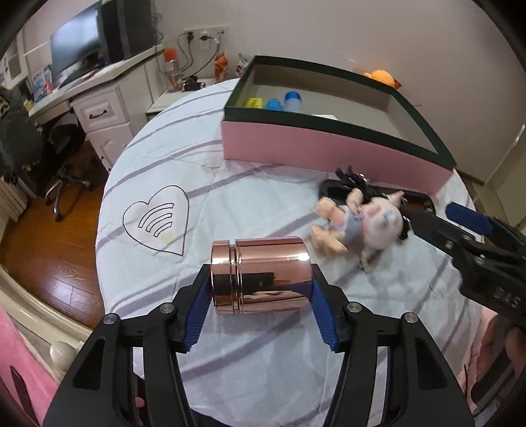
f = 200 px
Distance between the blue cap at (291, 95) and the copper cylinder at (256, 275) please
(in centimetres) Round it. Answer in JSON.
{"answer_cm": 25}

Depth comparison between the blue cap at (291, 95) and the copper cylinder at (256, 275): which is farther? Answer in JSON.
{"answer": "blue cap"}

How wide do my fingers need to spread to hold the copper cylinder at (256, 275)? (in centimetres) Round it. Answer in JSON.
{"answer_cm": 5}

